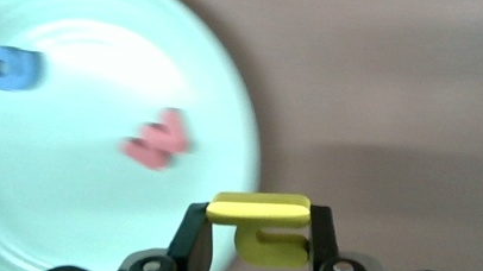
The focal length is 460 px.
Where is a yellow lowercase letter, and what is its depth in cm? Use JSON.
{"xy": [259, 226], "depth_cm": 15.2}
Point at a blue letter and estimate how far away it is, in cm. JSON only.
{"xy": [8, 69], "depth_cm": 25.0}
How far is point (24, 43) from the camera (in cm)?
25.3
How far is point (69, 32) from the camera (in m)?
0.25
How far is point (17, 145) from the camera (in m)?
0.26
